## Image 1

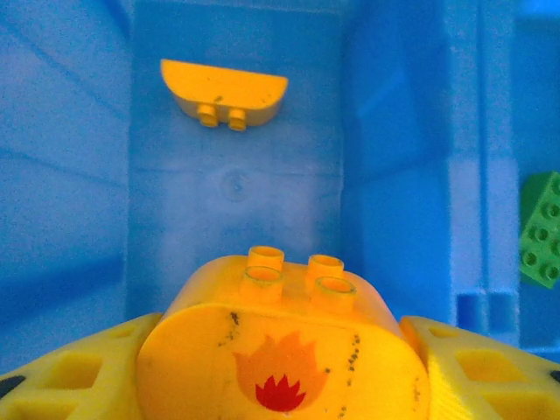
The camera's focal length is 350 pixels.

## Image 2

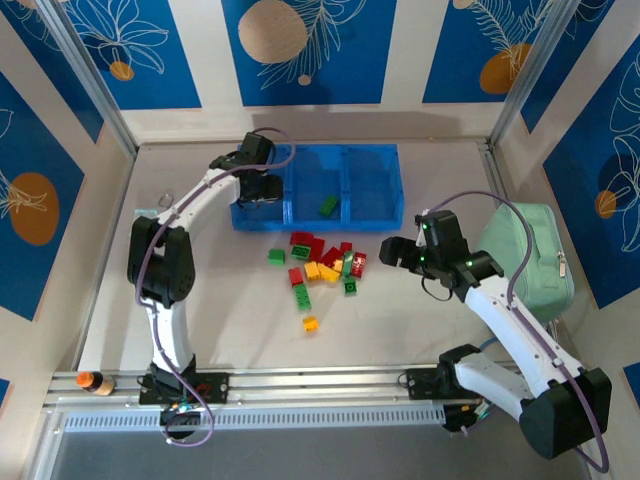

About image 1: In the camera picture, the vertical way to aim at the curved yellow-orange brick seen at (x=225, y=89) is up.
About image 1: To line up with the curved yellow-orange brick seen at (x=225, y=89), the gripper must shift left.
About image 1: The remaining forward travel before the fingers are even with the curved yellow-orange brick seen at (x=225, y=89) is 11 centimetres.
